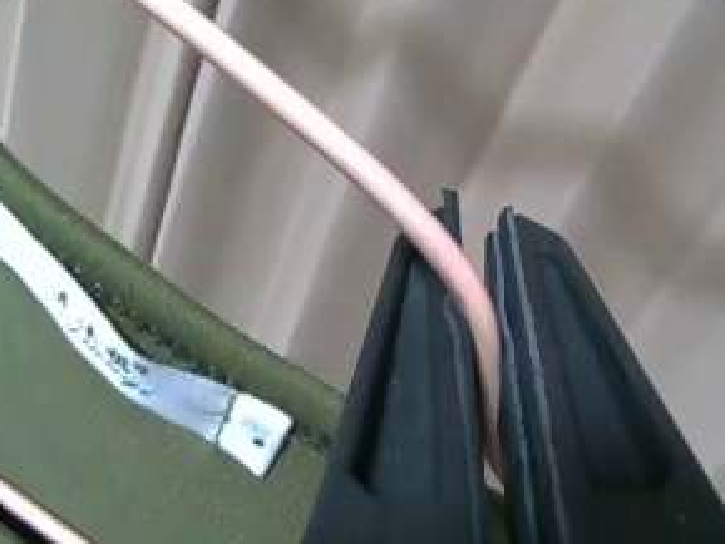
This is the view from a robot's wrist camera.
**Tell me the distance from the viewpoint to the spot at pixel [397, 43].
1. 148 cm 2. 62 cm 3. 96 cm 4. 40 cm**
2

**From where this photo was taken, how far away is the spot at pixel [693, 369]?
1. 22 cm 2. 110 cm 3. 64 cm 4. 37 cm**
3

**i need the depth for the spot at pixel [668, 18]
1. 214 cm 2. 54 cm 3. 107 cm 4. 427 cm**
2

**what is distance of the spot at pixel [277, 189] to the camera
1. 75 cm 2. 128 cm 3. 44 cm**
1

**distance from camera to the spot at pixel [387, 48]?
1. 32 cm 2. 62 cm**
2

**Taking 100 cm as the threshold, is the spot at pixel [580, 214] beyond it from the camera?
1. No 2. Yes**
1

